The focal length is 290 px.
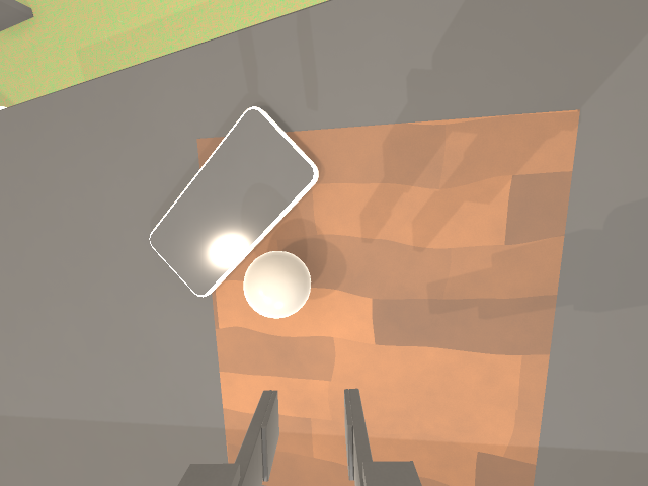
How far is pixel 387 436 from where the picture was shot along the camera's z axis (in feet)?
0.80

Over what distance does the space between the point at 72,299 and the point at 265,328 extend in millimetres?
216

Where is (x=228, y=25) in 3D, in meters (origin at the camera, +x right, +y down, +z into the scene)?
(-0.339, -0.770, 1.021)

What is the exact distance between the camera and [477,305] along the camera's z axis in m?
0.21

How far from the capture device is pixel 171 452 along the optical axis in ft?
1.00

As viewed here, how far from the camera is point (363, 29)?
0.19 meters

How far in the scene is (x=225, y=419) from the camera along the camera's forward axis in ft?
0.92

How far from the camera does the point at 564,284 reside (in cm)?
19.2

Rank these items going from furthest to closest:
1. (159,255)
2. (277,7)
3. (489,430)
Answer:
(277,7) → (159,255) → (489,430)

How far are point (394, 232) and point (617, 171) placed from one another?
0.14 metres

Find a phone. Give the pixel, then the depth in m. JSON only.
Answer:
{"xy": [233, 201], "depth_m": 0.228}

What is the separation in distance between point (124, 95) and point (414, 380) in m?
0.34

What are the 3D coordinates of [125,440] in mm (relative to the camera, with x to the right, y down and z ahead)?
(-220, 219, 318)

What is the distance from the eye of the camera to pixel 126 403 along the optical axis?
0.31 meters

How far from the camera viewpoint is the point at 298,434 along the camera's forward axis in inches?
10.35

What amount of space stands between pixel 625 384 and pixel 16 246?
0.55 metres

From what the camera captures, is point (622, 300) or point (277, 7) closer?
point (622, 300)

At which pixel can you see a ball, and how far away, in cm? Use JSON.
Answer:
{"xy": [276, 285], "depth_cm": 18.9}

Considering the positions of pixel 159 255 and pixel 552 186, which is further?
pixel 159 255
